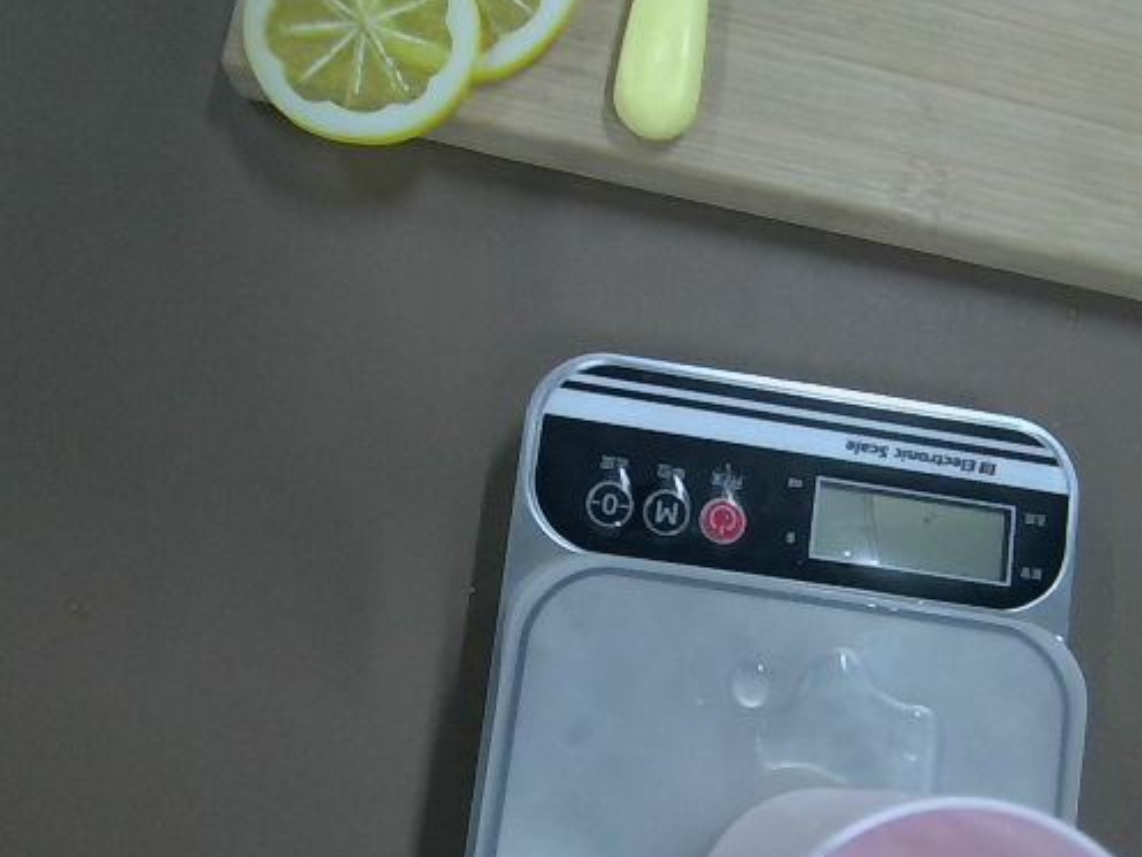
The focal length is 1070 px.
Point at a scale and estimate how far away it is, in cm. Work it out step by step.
Pixel: (777, 584)
Endpoints: (487, 717), (1077, 795)
Span in the image = √((1077 - 487)² + (795 - 717)²) = 595 px
True span ≈ 14.4 cm
Distance = focal length × true span / span in the image = 1070 × 14.4 / 595 = 25.9 cm
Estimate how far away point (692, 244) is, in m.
0.298
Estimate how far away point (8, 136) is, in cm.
27.9
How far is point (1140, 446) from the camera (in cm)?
31.0
